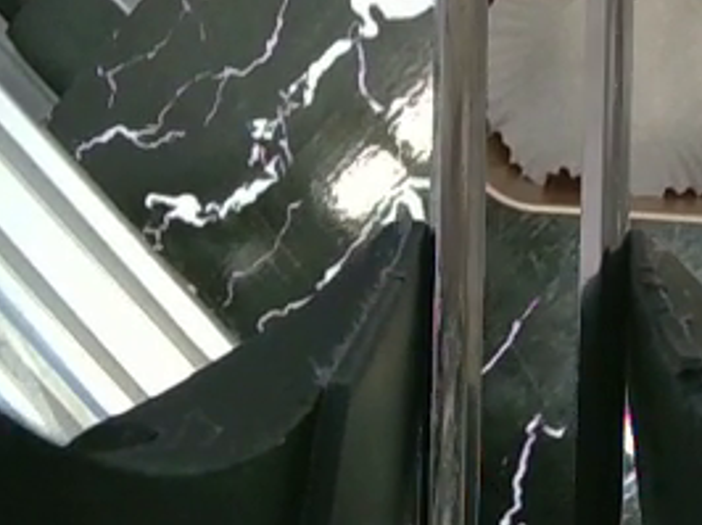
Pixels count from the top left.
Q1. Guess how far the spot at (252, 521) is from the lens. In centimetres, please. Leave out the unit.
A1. 6.5

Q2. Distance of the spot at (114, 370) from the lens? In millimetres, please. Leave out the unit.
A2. 392

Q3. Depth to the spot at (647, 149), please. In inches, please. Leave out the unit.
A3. 10.2

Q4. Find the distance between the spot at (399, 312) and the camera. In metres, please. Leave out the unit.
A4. 0.120

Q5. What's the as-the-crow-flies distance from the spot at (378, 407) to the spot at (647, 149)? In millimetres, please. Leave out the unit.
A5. 173

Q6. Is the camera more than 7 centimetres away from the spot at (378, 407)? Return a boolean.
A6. True

